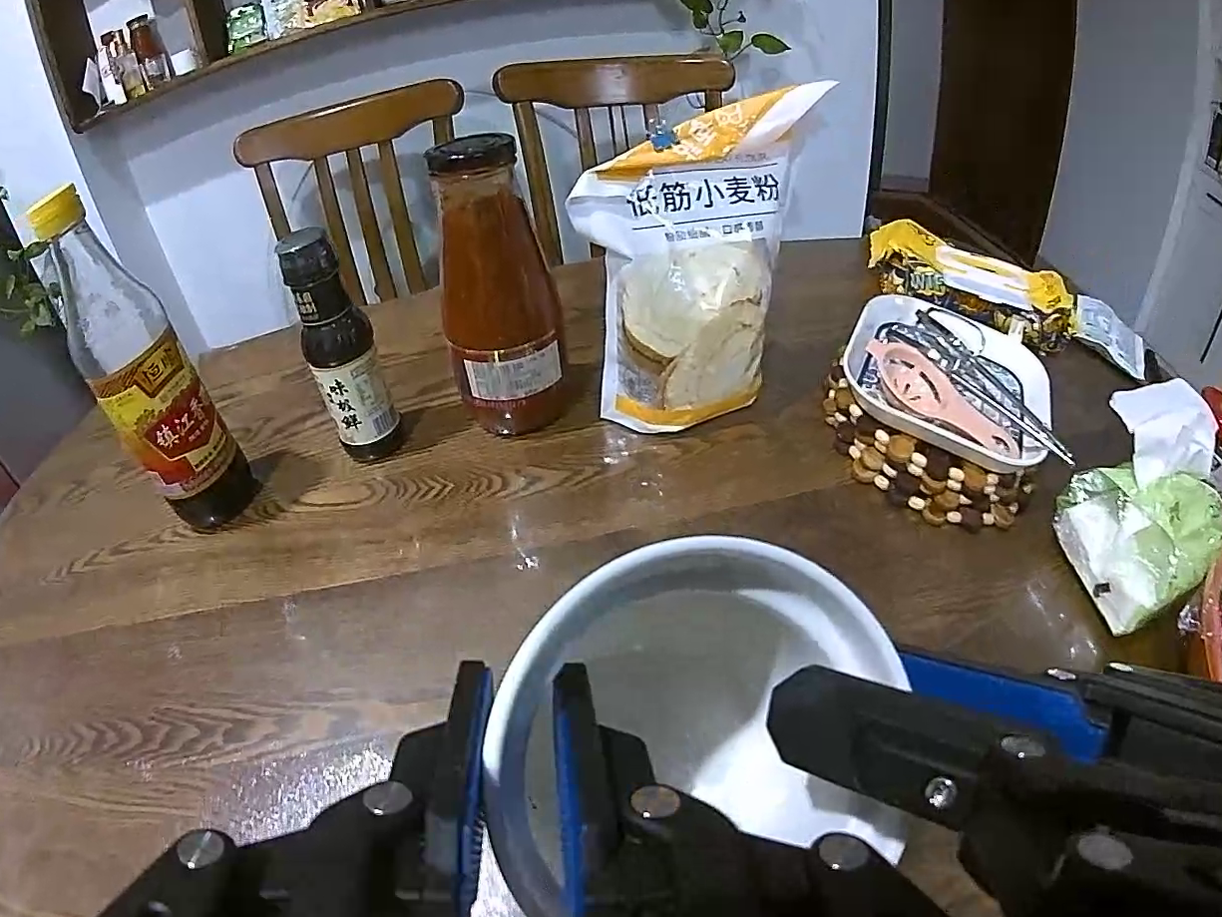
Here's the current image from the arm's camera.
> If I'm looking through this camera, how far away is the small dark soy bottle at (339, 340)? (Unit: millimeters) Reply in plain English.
Seen from the camera, the small dark soy bottle at (339, 340) lies at a depth of 332 millimeters.
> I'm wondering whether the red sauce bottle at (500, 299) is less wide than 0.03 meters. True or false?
false
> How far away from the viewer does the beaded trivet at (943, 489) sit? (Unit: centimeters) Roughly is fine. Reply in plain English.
The distance between the lens and the beaded trivet at (943, 489) is 30 centimeters.
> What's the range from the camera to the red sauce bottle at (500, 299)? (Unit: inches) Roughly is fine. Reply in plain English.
The camera sees the red sauce bottle at (500, 299) at a depth of 13 inches.
